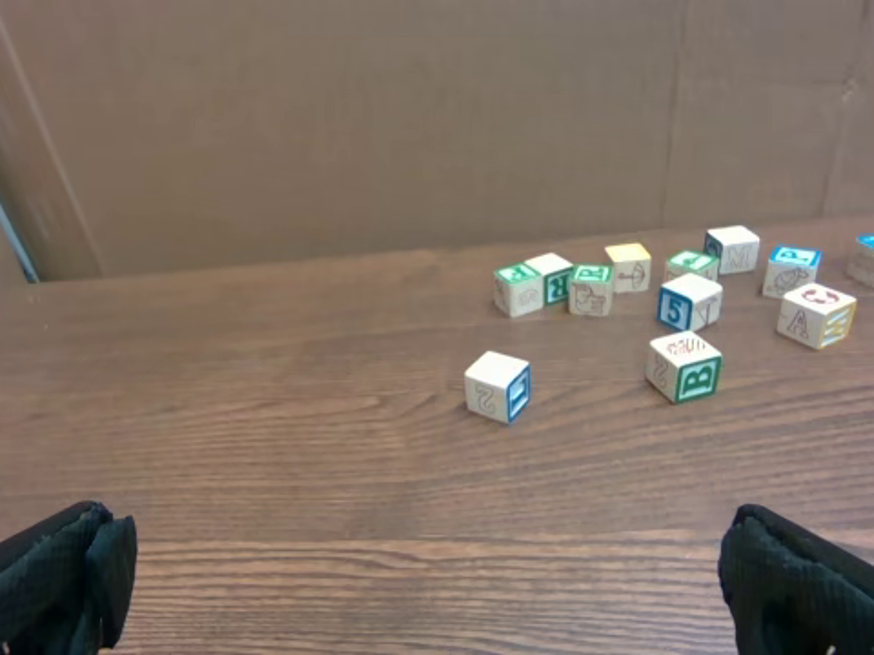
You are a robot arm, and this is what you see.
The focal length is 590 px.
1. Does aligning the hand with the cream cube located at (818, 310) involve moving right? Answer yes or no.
Yes
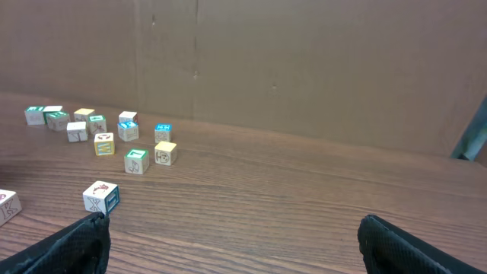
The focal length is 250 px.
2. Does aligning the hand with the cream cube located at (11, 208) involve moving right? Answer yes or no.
No
